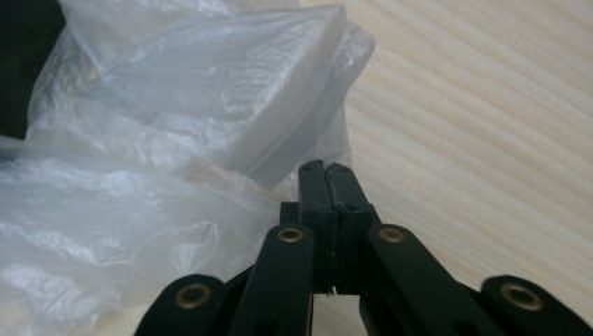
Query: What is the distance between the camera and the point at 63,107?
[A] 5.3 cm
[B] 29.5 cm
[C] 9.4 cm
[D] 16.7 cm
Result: C
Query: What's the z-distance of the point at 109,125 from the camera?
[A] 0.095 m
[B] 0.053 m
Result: A
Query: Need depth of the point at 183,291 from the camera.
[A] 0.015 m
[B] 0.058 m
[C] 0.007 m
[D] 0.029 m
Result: B
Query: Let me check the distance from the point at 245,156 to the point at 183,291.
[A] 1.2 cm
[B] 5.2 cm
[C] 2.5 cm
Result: B
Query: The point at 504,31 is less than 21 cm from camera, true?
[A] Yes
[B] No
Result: A
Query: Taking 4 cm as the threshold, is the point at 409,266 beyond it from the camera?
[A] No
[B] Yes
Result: B
